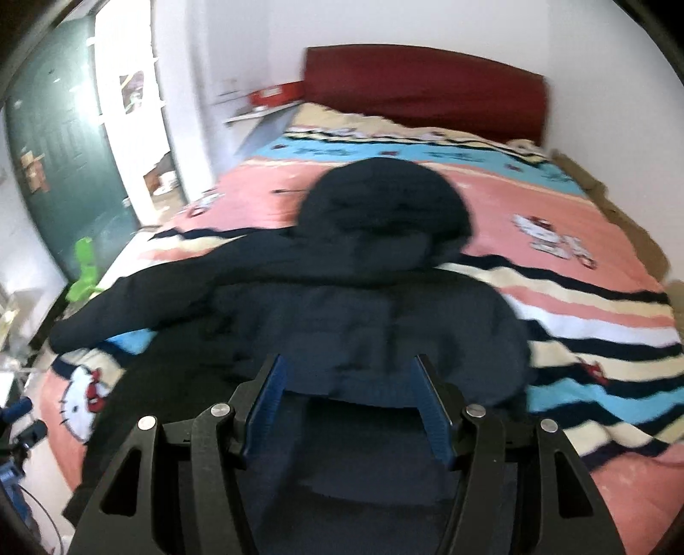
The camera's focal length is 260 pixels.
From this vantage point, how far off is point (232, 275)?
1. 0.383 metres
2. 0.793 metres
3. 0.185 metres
1. 0.383 metres

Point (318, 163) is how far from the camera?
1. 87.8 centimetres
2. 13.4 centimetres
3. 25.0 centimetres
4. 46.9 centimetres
1. 87.8 centimetres

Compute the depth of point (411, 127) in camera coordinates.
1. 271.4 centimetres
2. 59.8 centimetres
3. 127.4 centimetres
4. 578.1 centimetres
3. 127.4 centimetres

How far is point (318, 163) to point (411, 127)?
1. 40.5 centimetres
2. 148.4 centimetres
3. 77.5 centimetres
3. 77.5 centimetres

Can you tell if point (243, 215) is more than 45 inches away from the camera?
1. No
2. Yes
1. No

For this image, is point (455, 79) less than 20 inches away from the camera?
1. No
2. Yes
1. No

